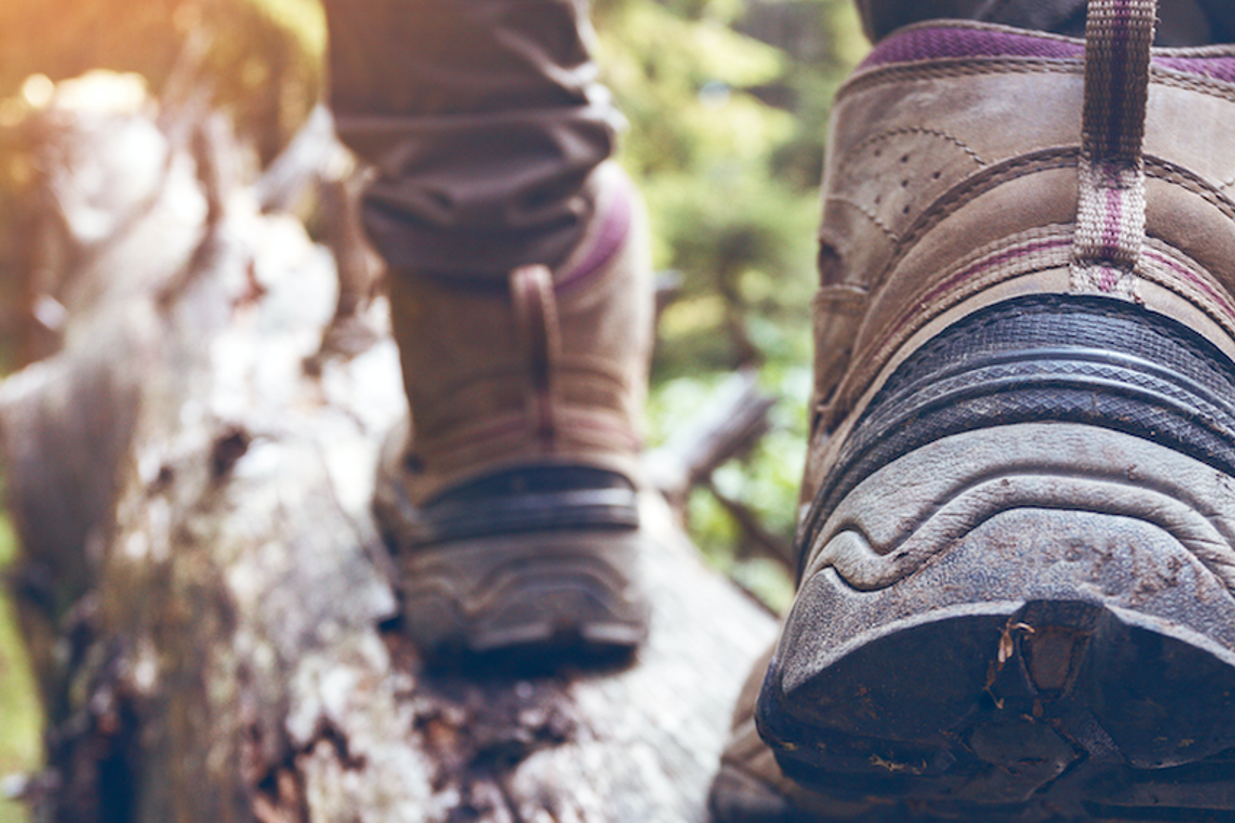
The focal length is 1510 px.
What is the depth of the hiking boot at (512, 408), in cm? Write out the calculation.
Opposite edges: (604, 163), (594, 646)
Actual size ≈ 13.0 cm
Size in pixels = sqrt((604 - 594)^2 + (646 - 163)^2) = 483 px
Depth = focal length * actual size / size in pixels = 1510 * 13.0 / 483 = 40.6 cm
